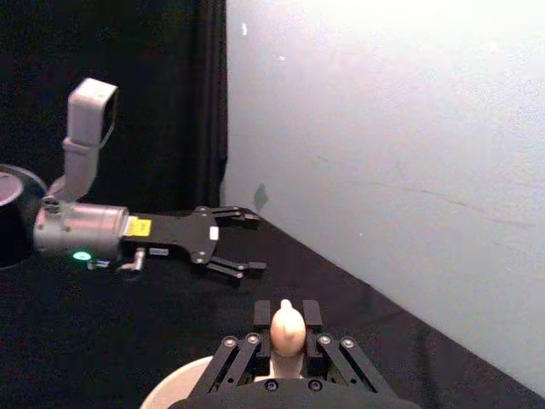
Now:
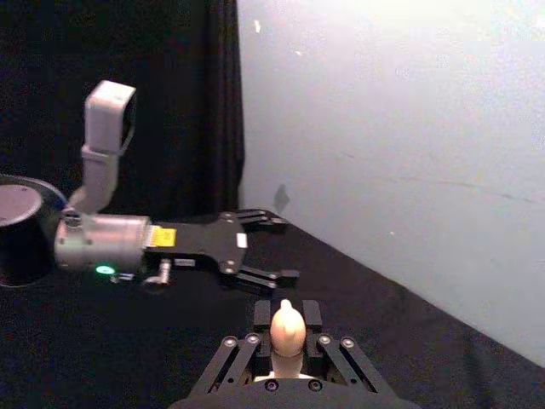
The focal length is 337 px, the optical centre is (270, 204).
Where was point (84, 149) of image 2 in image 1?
[65, 141]
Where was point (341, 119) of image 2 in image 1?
[319, 124]
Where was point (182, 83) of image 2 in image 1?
[168, 80]
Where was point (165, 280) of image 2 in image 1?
[139, 267]
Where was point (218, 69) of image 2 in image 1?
[204, 68]
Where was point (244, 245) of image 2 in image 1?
[216, 238]
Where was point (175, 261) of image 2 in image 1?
[150, 250]
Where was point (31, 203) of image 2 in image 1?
[12, 189]
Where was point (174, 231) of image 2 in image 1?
[149, 222]
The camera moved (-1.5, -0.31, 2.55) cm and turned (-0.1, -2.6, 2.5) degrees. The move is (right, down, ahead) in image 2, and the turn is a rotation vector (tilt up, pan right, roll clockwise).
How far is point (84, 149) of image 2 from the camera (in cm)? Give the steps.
Same point in image 1: (65, 141)
Lens distortion: small
Without the rotation = (65, 141) rotated by (0.1, 2.6, -2.5) degrees = (83, 150)
Disparity in x = 83 - 84 = -1 px, too small to triangulate
Depth by eye ~ 24.4 cm
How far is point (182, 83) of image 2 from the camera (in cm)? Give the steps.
Same point in image 1: (168, 80)
Lens distortion: small
Without the rotation = (168, 80) rotated by (0.1, 2.6, -2.5) degrees = (179, 85)
Disparity in x = 179 - 182 = -3 px, too small to triangulate
Depth by eye ~ 90.5 cm
